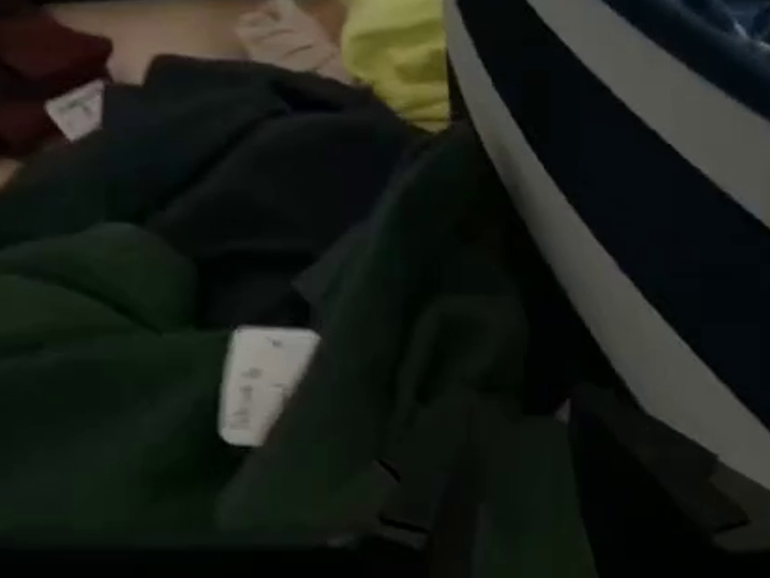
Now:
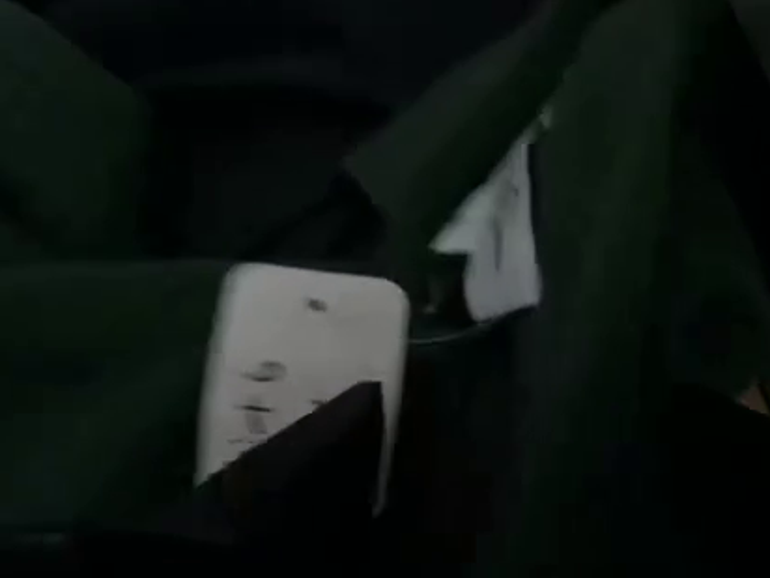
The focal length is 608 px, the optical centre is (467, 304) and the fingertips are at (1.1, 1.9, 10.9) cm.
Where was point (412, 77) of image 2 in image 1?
[329, 242]
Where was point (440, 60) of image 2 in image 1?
[343, 233]
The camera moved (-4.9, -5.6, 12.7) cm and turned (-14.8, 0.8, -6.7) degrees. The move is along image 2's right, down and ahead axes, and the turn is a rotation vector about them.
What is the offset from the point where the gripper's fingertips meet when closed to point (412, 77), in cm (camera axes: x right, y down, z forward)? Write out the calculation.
Match in image 1: (329, 242)
Lens distortion: small
Without the rotation = (329, 242) rotated by (14.8, -0.8, 6.7) degrees = (329, 57)
Parallax in x = 329 - 412 = -83 px
Pixels from centre = 329 - 467 = -138 px
Depth = (focal length * move right - pixels from centre * move ahead) / parallax = (608 * (-4.9) - (-138) * 12.7) / (-83) = (-2979.2 - (-1752.6)) / (-83) = -1226.6 / (-83) = 14.8 cm
Right of the camera = (x - centre x) * depth / focal length = (412 - 467) * 14.8 / 608 = -1.3 cm
Down from the camera = (y - centre y) * depth / focal length = (77 - 304) * 14.8 / 608 = -5.5 cm
From the fingertips = (right, down, depth) - fingertips = (-1.3, -5.5, 14.8) - (1.1, 1.9, 10.9) = (-2.4, -7.4, 3.9) cm
Would the fingertips close on that exact spot? no
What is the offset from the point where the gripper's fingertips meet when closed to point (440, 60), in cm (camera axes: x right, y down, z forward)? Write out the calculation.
Match in image 1: (343, 233)
Lens distortion: small
Without the rotation = (343, 233) rotated by (14.8, -0.8, 6.7) degrees = (344, 49)
Parallax in x = 344 - 440 = -96 px
Pixels from centre = 344 - 467 = -123 px
Depth = (focal length * move right - pixels from centre * move ahead) / parallax = (608 * (-4.9) - (-123) * 12.7) / (-96) = (-2979.2 - (-1562.1)) / (-96) = -1417.1 / (-96) = 14.8 cm
Right of the camera = (x - centre x) * depth / focal length = (440 - 467) * 14.8 / 608 = -0.7 cm
Down from the camera = (y - centre y) * depth / focal length = (60 - 304) * 14.8 / 608 = -5.9 cm
From the fingertips = (right, down, depth) - fingertips = (-0.7, -5.9, 14.8) - (1.1, 1.9, 10.9) = (-1.8, -7.8, 3.9) cm
Would the fingertips close on that exact spot? no
